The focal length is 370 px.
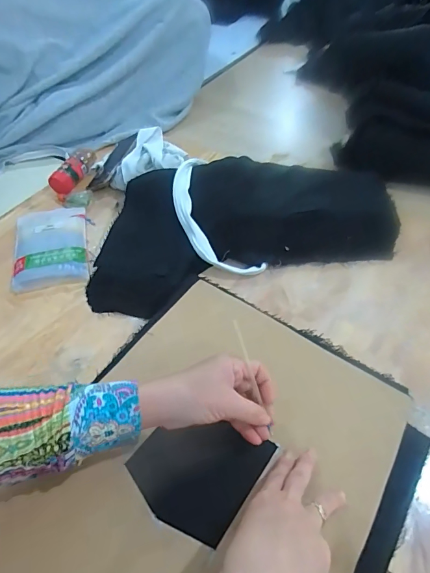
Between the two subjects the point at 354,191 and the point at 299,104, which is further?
the point at 299,104

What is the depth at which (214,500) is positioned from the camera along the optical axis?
36.3 cm

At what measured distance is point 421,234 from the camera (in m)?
0.599

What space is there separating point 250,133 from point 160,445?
68.7 cm

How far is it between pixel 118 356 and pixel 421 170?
24.68 inches

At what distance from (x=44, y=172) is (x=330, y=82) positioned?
27.67 inches

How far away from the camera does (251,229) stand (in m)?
0.566

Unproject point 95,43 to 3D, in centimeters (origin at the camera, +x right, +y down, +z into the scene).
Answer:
(-25.7, -52.5, 80.4)

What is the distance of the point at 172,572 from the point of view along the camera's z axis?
0.326m

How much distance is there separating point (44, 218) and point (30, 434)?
1.417ft

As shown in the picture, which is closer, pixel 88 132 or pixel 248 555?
pixel 248 555

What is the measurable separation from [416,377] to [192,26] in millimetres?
872

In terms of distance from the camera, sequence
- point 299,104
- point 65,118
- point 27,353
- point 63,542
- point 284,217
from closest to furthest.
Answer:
point 63,542 → point 27,353 → point 284,217 → point 65,118 → point 299,104

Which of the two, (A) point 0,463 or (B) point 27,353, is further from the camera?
(B) point 27,353

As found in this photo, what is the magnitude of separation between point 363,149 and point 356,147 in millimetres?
13

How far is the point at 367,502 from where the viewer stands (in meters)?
0.354

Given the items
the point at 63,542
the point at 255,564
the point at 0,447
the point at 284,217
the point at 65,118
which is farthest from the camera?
the point at 65,118

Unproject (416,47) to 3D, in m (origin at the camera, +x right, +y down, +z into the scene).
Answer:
(0.383, -0.455, 0.710)

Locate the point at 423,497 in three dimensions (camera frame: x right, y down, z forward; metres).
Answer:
(0.209, 0.212, 0.374)

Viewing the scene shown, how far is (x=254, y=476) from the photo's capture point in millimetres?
374

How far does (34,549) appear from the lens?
0.336 m

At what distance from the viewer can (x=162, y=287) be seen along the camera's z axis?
0.535m

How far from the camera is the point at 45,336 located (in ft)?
1.672
